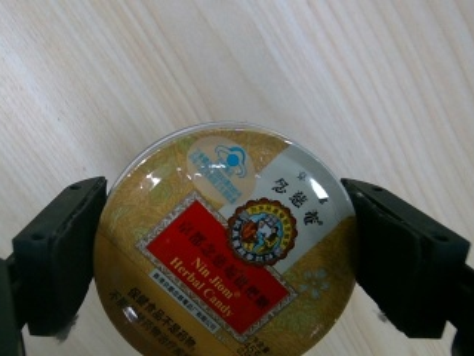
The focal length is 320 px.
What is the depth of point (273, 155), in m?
0.069
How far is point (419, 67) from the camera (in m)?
0.167
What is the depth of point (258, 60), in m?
0.155
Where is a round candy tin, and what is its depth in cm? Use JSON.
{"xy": [225, 255], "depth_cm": 7.2}
